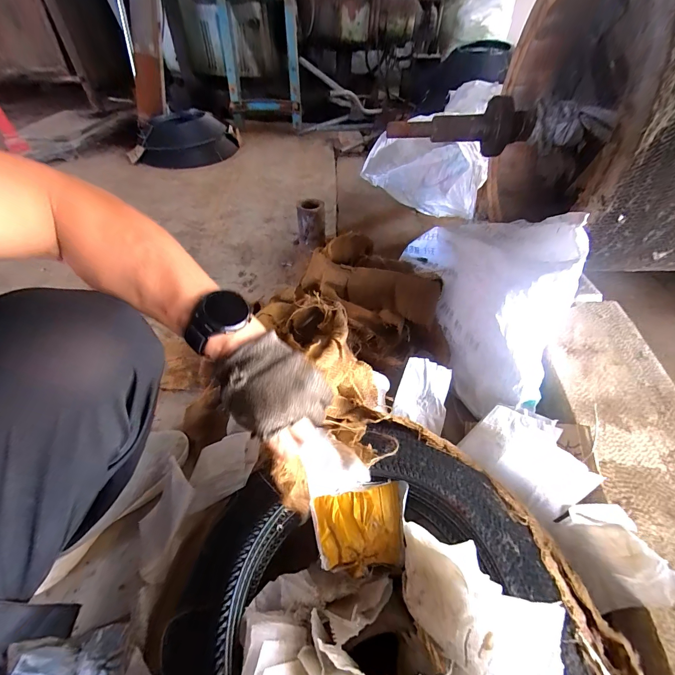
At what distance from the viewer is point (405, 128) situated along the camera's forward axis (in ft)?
2.246

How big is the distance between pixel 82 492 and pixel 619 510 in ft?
1.832

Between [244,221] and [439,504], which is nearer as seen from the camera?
[439,504]

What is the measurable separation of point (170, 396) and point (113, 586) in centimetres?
32.0

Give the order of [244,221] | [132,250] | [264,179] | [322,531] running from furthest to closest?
[264,179], [244,221], [322,531], [132,250]

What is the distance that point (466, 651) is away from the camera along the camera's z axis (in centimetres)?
27.9

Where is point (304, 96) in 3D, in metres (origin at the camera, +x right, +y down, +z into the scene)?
(-0.183, -1.329, 1.824)

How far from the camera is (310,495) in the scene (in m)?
0.386

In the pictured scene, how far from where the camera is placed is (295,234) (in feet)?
3.761

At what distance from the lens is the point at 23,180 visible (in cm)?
28.4

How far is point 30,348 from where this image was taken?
0.743 feet

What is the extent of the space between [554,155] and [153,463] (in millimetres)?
1088

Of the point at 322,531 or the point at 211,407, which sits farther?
the point at 211,407

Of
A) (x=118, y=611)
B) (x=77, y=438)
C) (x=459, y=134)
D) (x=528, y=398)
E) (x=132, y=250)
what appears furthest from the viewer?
(x=459, y=134)

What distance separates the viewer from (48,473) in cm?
24.2

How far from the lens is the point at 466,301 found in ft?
2.301

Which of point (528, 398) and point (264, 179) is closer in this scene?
point (528, 398)

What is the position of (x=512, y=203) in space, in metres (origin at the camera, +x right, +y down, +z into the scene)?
(0.509, -0.391, 0.961)

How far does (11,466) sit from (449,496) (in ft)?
1.300

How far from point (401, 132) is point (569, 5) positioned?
0.397m

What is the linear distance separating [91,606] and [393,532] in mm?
434

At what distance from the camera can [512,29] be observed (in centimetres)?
162.7

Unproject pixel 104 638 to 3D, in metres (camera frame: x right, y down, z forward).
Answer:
(-0.303, 0.392, 0.431)
